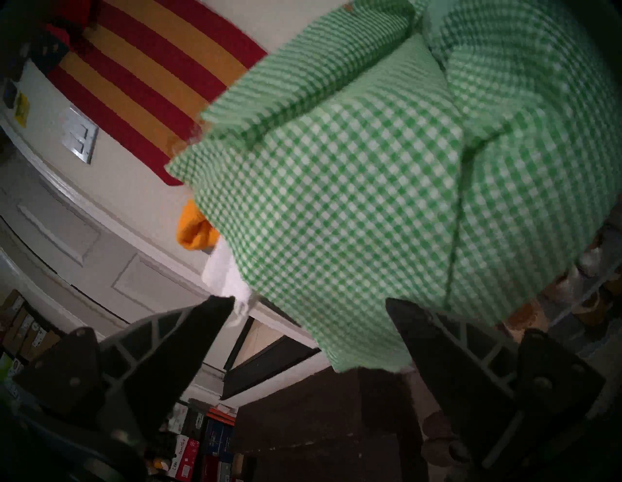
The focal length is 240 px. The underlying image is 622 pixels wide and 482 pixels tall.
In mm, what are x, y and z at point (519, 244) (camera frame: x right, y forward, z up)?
(95, 95, -2)

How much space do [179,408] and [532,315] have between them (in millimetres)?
1827

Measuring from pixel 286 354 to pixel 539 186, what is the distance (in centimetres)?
104.7

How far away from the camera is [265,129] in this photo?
0.12 m

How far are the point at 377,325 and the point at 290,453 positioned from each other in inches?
46.68

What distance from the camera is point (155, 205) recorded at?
571 millimetres

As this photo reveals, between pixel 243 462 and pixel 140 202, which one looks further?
pixel 243 462

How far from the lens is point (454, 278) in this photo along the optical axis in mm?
117

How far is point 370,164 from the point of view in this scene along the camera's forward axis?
0.10m

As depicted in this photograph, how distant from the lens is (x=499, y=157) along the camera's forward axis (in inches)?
3.49

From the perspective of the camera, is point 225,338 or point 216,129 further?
point 225,338

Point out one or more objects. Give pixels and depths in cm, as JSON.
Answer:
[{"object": "gingham", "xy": [370, 208], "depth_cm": 11.0}]

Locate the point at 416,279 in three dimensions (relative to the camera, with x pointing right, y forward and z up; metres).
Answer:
(0.055, 0.119, -0.021)

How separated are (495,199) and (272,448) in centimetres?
124.1

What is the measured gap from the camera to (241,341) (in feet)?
4.54

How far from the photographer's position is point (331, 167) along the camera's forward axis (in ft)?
0.36

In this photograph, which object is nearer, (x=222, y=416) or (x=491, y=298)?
(x=491, y=298)

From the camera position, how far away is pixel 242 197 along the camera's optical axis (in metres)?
0.14
